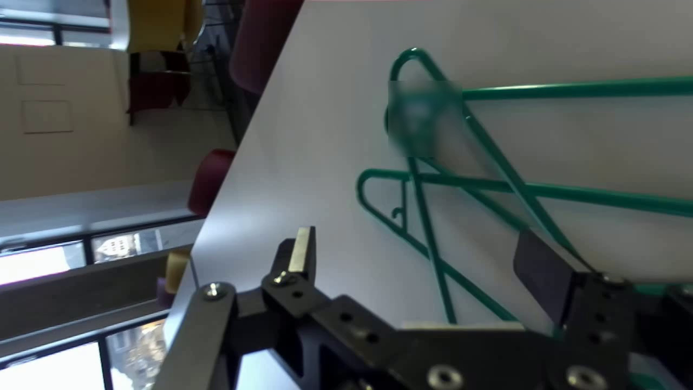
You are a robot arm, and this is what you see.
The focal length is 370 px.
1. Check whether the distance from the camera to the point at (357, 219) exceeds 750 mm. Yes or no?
No.
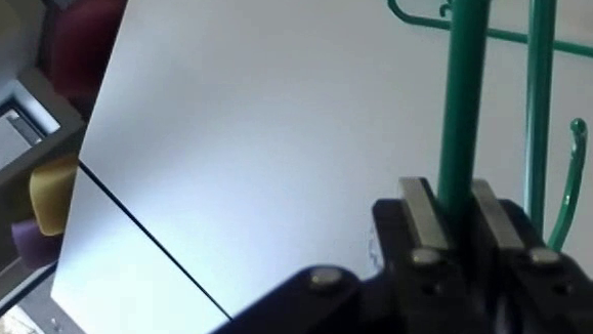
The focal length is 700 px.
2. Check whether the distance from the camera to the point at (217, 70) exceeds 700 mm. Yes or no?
Yes.
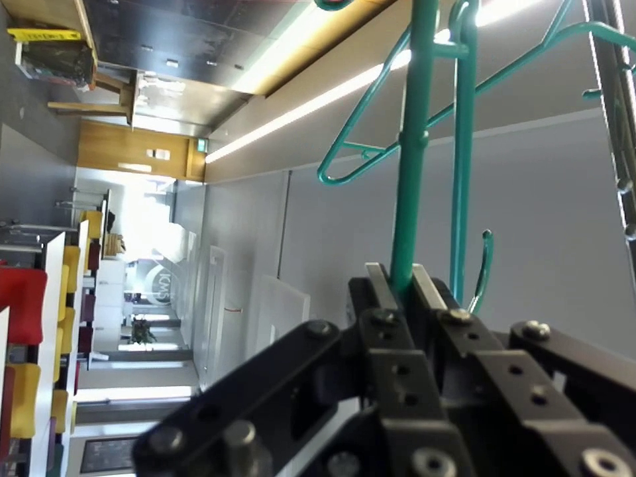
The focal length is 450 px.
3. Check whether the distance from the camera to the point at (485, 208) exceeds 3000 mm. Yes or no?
No.
